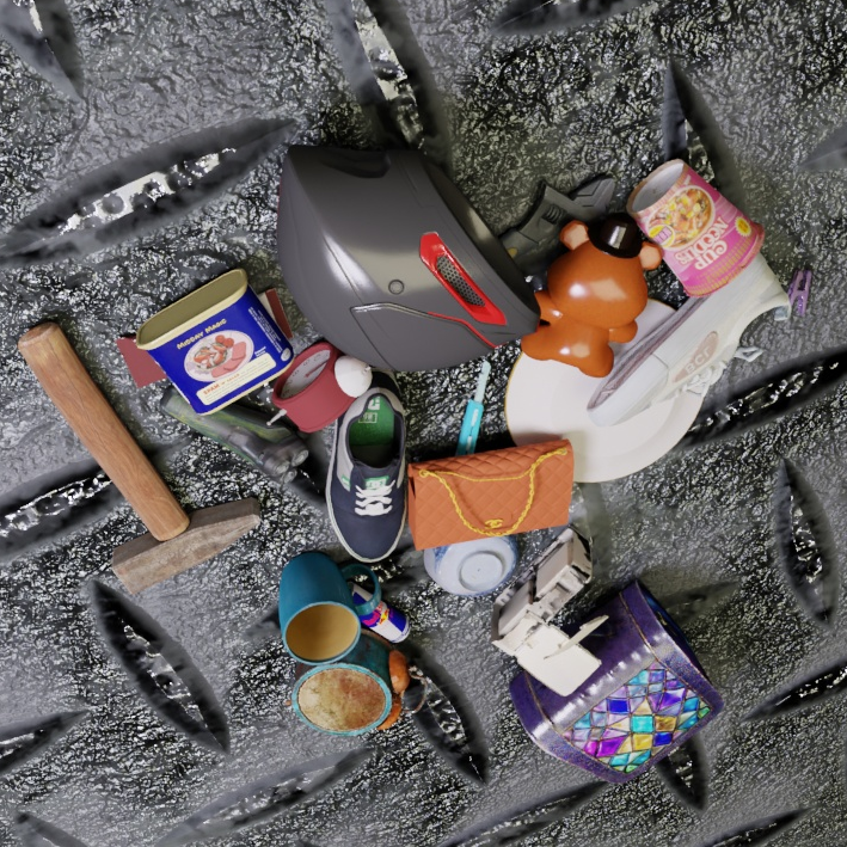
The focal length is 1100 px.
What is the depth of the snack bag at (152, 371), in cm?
104.9
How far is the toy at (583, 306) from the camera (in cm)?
107.2
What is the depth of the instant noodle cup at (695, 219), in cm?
106.3
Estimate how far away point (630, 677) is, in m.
1.264
